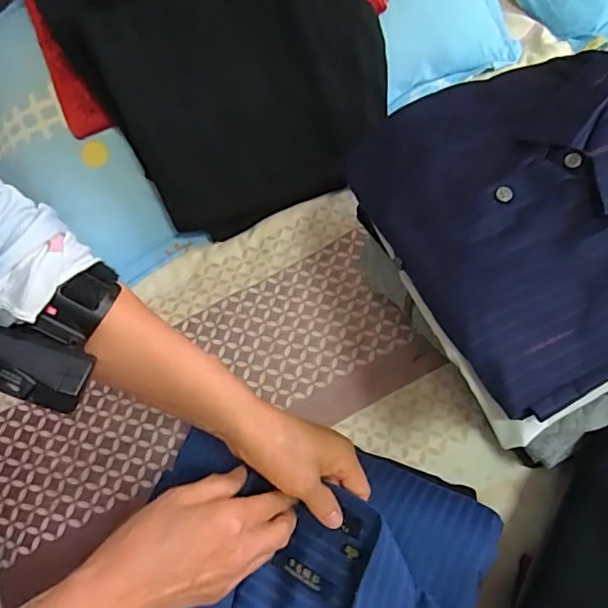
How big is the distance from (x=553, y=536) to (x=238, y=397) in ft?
0.90

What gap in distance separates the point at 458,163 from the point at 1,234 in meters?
0.31

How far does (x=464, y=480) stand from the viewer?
0.50 meters

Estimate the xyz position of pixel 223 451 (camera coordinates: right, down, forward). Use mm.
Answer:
(-68, 131, 487)

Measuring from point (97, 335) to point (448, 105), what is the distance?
13.34 inches

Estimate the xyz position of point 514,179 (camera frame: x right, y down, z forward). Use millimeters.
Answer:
(154, -91, 370)

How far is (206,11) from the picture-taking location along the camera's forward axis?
62.3cm

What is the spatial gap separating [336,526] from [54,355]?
0.23 metres

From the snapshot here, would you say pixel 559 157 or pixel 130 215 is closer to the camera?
pixel 559 157

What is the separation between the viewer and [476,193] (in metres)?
0.38

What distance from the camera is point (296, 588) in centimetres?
40.2

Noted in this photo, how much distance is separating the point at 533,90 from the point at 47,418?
23.09 inches

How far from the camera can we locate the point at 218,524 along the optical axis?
0.35 metres

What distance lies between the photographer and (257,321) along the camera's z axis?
614 millimetres

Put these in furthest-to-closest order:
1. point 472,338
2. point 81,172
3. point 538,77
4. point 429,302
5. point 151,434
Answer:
point 81,172 → point 151,434 → point 538,77 → point 429,302 → point 472,338

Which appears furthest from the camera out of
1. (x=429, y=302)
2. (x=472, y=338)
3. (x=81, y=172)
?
(x=81, y=172)

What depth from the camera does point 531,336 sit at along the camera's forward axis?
1.052 ft

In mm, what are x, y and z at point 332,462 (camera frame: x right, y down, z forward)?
(24, 116, 392)

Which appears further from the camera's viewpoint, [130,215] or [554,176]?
[130,215]

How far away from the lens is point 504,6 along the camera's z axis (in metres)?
0.74

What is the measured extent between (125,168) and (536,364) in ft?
1.77

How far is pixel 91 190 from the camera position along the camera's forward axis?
26.68 inches

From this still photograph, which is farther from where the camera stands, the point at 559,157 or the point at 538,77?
the point at 538,77
